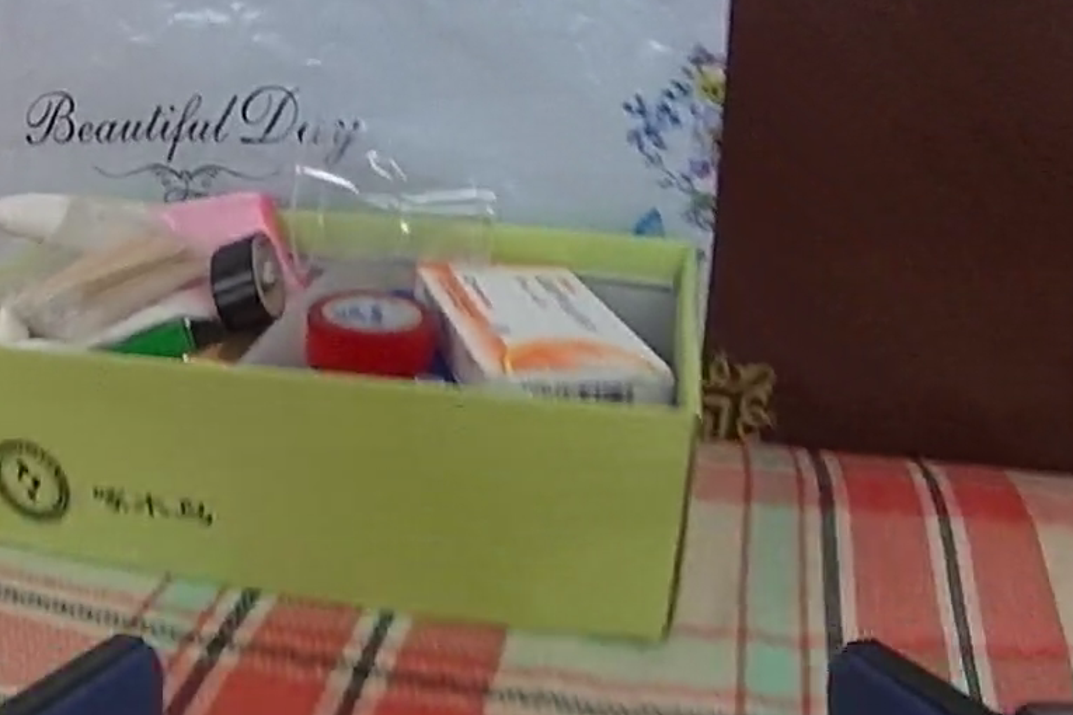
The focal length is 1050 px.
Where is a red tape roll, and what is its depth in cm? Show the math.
Pixel: (359, 334)
Opposite edges: (306, 335), (436, 335)
Span in the image = 436 - 306 = 130 px
Physical span ≈ 4.6 cm
Depth = focal length · physical span / span in the image = 1050 · 4.6 / 130 = 37.2 cm
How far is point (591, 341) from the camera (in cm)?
36.7
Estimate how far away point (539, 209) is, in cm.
44.8
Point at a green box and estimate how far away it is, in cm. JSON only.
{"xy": [429, 498], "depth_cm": 32.7}
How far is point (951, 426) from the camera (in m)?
0.459
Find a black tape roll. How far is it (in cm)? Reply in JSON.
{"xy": [243, 269], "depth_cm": 40.8}
